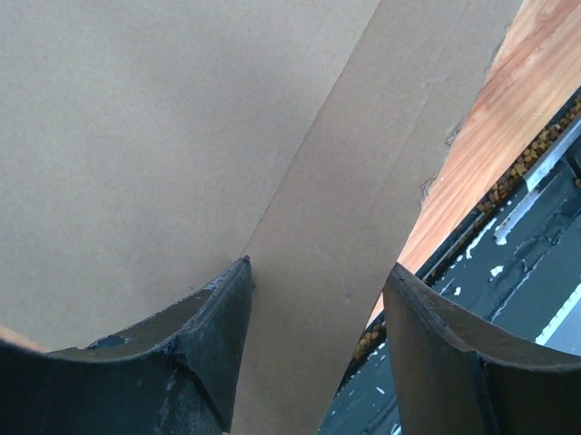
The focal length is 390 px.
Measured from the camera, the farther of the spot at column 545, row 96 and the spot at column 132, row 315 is the spot at column 545, row 96.
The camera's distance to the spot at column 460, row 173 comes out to 32 centimetres.
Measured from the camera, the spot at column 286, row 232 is 16 centimetres away.
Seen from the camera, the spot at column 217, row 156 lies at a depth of 21 centimetres.
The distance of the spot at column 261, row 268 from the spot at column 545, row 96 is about 33 centimetres.
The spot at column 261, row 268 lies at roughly 15 centimetres from the camera.
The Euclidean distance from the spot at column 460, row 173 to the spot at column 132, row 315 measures 27 centimetres.
